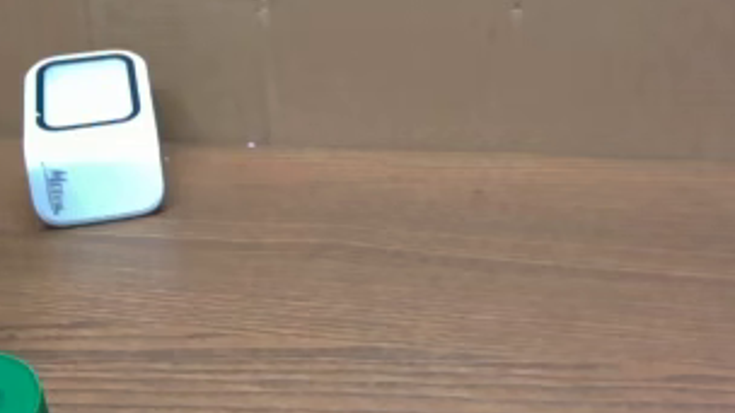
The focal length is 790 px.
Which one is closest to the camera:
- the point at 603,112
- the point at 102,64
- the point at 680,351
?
the point at 680,351

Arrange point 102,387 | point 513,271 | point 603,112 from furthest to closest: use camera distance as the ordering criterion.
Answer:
point 603,112
point 513,271
point 102,387

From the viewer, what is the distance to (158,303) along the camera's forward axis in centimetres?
45.1

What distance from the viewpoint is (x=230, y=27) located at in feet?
2.028

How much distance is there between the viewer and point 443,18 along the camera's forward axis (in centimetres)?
59.2

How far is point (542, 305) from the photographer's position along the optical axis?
448mm

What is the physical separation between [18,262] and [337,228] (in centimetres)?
21.0

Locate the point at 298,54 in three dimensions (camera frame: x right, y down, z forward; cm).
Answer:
(-5.6, -12.2, 62.0)

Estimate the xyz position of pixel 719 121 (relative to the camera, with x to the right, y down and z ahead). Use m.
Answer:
(0.259, -0.064, 0.601)

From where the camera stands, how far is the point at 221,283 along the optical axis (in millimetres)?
469

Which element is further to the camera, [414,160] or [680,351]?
[414,160]

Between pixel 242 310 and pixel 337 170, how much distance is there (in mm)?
194

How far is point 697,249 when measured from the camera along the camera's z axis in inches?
19.69

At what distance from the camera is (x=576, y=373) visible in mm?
398

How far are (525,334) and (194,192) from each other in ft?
0.901

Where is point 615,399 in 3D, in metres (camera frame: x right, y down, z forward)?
(0.115, 0.090, 0.380)

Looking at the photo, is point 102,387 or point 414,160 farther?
point 414,160

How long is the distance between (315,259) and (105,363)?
0.480 ft

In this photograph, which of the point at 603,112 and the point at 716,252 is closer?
the point at 716,252

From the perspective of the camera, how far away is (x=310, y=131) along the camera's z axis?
65.0 cm

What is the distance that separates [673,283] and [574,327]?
0.078 m

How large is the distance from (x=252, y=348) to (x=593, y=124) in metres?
0.337

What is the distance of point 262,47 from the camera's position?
0.622m
